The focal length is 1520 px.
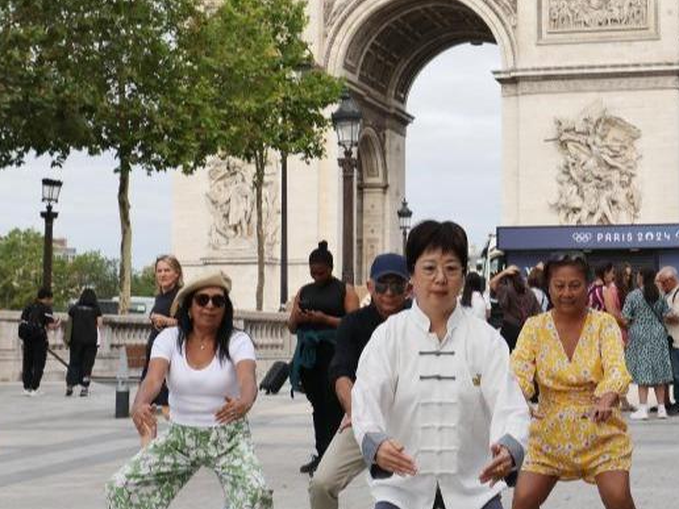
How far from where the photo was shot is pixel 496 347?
16.5ft

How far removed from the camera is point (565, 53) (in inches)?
1590

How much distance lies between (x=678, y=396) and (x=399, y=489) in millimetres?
13236

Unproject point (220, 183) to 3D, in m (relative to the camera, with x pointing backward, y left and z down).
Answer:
(-43.44, 3.39, -2.02)

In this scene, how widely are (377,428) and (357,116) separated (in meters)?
17.0

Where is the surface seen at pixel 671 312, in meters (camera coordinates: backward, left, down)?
(-17.22, -3.79, 0.66)

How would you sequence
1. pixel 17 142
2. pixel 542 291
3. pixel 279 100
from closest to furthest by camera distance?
pixel 542 291
pixel 17 142
pixel 279 100

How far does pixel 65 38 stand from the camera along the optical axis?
30.5 metres

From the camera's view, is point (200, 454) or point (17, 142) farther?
point (17, 142)

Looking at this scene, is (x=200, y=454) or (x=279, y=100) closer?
(x=200, y=454)

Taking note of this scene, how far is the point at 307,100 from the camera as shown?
37.0 meters

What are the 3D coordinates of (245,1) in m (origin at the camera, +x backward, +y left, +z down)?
(-37.60, 2.32, -6.24)

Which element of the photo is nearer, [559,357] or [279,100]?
[559,357]

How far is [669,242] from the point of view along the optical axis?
3313 cm

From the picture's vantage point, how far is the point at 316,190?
42673 millimetres

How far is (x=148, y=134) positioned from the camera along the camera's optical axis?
110 feet

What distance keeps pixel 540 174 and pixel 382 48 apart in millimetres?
7780

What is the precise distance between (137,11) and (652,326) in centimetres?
1779

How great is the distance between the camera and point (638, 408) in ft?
57.5

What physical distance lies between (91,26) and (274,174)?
1291 centimetres

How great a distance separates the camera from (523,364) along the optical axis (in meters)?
6.59

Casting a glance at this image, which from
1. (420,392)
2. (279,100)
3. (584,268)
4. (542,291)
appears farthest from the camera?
(279,100)

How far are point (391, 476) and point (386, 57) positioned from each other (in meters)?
42.1
